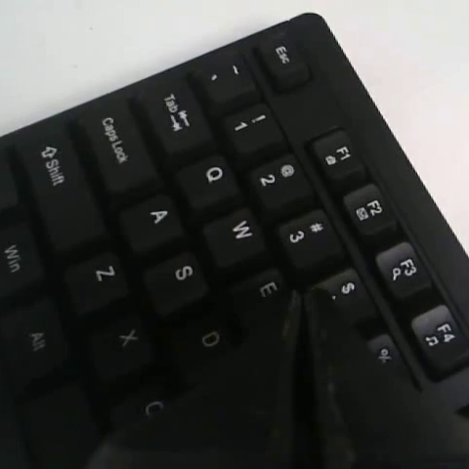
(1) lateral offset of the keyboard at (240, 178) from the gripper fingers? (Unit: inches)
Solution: I'd say 0.7 inches left.
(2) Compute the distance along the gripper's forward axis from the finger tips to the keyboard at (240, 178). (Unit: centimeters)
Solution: 3.6 centimeters in the pointing direction.
